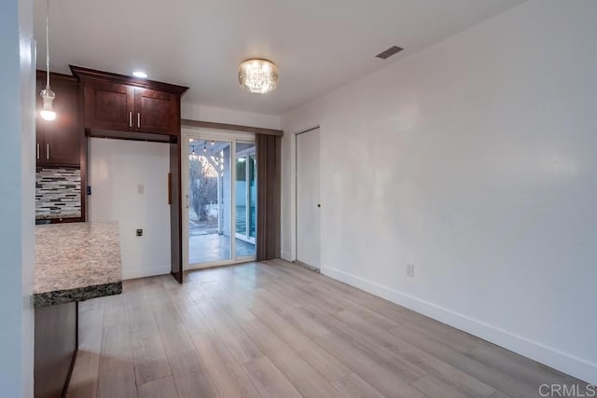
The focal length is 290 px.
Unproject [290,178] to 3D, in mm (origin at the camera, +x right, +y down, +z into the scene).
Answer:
(-136, -353, 4961)

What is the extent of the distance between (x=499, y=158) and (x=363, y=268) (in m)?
1.88

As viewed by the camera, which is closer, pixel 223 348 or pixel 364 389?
pixel 364 389

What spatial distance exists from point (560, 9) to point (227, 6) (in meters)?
2.28

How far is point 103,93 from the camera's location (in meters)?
3.27

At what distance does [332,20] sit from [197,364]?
2781 mm

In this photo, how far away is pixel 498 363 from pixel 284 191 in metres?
3.75

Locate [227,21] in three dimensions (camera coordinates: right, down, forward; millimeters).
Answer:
(-571, -1417, 2309)

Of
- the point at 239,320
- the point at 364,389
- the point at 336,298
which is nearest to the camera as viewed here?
the point at 364,389

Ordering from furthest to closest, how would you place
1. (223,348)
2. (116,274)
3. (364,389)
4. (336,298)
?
(336,298) > (223,348) > (364,389) > (116,274)

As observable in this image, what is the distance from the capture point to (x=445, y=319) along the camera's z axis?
2619 mm

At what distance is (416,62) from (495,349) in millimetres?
2590

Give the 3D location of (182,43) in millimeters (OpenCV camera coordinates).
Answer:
(-1057, -1417, 2627)

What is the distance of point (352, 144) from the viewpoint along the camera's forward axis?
365 centimetres

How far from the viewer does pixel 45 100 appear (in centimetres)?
197

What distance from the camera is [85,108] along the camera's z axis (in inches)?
125

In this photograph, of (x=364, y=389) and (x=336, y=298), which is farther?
(x=336, y=298)

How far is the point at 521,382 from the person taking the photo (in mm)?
1825

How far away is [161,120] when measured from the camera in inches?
142

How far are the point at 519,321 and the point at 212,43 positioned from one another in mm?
3397

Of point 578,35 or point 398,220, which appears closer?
point 578,35

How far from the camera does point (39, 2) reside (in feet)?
6.59

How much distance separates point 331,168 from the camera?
402 cm
